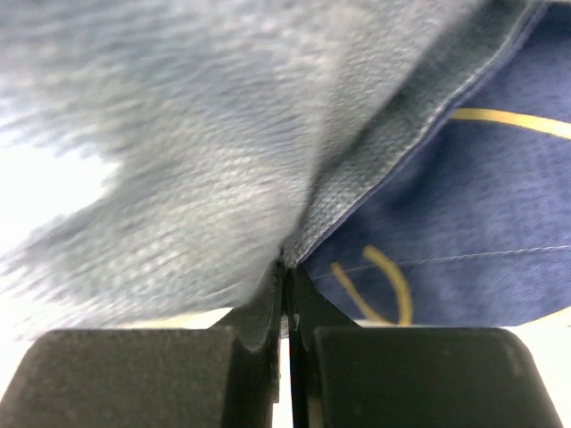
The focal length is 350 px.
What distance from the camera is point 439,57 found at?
0.129 m

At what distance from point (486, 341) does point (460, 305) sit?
107mm

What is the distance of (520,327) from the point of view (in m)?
0.123

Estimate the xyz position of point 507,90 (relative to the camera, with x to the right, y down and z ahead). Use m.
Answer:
(0.079, -0.046, 0.126)

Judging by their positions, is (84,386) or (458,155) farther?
(458,155)

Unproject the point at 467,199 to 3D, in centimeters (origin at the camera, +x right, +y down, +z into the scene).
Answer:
(6.5, -0.6, 12.8)

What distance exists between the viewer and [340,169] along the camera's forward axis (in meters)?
0.139

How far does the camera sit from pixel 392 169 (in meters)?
0.131

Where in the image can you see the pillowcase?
(178,160)

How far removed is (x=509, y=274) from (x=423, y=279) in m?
0.029

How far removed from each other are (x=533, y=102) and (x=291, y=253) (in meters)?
0.103

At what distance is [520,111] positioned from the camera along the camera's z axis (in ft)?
0.405

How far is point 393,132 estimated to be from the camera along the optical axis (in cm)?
13.5

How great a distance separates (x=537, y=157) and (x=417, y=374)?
0.400 feet

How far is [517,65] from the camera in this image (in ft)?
0.409

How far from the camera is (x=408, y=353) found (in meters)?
0.032

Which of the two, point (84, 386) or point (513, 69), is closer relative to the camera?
point (84, 386)
